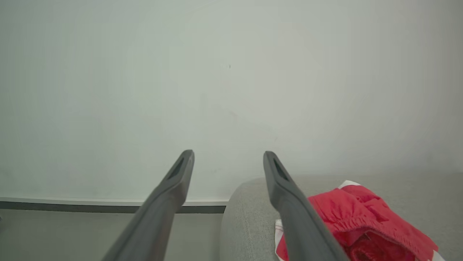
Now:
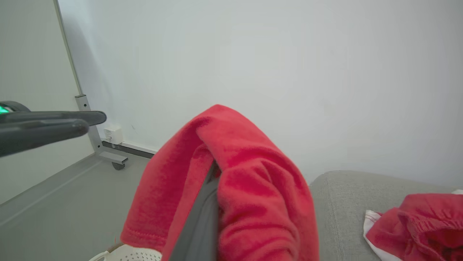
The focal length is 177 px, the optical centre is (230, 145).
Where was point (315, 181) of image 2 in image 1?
[232, 196]
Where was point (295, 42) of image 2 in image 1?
[193, 58]
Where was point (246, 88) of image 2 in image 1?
[150, 107]
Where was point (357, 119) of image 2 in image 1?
[262, 128]
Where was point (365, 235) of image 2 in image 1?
[276, 251]
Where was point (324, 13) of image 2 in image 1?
[215, 30]
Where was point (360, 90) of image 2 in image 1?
[259, 101]
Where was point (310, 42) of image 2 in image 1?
[207, 58]
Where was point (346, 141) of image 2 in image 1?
[257, 149]
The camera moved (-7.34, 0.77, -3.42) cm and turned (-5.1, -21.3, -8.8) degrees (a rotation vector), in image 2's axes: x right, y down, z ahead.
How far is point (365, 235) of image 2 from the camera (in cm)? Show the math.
Same point in image 1: (276, 251)
Lens distortion: too large to triangulate
Estimated depth ≈ 25.8 cm
